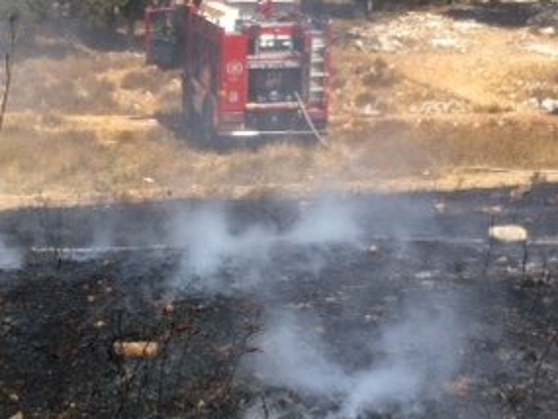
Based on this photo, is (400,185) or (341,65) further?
(341,65)

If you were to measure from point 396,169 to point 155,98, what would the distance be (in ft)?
30.0

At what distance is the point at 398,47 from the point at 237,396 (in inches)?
960

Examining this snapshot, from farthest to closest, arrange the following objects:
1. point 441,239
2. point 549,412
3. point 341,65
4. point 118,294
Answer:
point 341,65
point 441,239
point 118,294
point 549,412

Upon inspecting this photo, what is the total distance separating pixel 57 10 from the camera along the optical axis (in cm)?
2983

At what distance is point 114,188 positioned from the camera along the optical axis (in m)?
15.2

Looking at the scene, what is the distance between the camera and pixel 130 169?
16.3 meters

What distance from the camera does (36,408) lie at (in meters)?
7.27

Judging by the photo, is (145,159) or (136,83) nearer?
(145,159)

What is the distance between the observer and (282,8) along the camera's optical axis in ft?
58.6

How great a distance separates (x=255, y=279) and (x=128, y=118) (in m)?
12.1

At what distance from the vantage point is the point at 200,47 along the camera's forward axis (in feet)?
59.7

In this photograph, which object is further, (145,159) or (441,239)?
(145,159)

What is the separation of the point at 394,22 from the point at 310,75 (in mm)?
18191

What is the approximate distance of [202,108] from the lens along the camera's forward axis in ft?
59.7

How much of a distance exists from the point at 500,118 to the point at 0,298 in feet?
46.7

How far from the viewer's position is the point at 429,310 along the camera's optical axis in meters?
9.54

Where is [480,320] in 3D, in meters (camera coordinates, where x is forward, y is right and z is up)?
(9.24, 1.74, -0.95)

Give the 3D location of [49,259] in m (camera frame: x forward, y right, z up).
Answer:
(11.16, -2.48, -0.54)

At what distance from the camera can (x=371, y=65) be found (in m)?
27.6

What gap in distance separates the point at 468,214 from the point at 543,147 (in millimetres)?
4958

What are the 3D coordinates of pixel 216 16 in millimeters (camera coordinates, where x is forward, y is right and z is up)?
(17695, -1076, 3321)

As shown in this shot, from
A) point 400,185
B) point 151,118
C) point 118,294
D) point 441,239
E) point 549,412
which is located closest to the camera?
point 549,412
